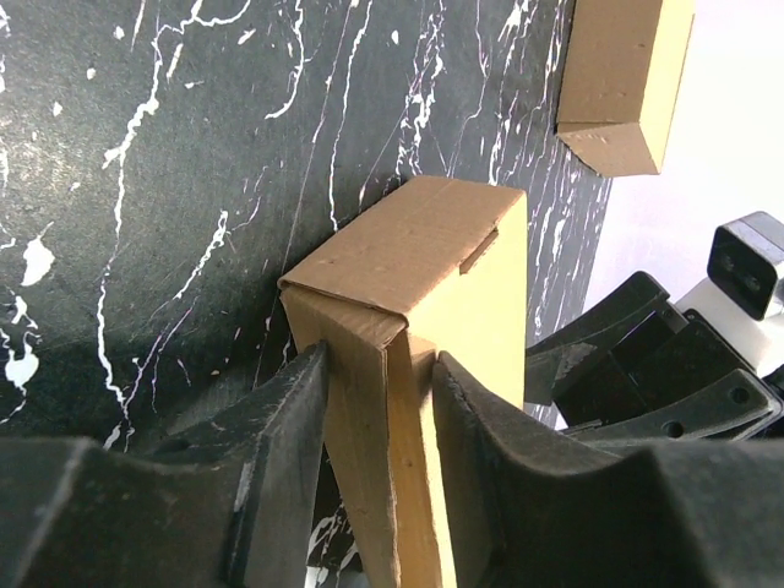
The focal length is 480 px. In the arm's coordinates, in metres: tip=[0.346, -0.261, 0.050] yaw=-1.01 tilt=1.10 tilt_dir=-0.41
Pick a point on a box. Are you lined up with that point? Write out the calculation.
Box: pixel (420, 278)
Going straight down, the gripper lands at: (292, 333)
Error right in the picture ≈ 0.007 m
Error up in the picture ≈ 0.026 m
Picture right, in the arm's axes = (cos(yaw), sin(yaw)) = (cos(-1.01), sin(-1.01)) = (0.532, -0.847)
Picture up, in the arm's axes = (-sin(yaw), cos(yaw)) = (0.847, 0.532)
Move = error right * picture right + error up * picture up = 0.007 * (0.532, -0.847) + 0.026 * (0.847, 0.532) = (0.026, 0.008) m
New position = tip + move = (0.346, -0.261) + (0.026, 0.008) = (0.372, -0.253) m
Length of the move = sqrt(0.026^2 + 0.008^2) = 0.027 m
Lined up (within 0.02 m)? 0.027 >= 0.02, so no
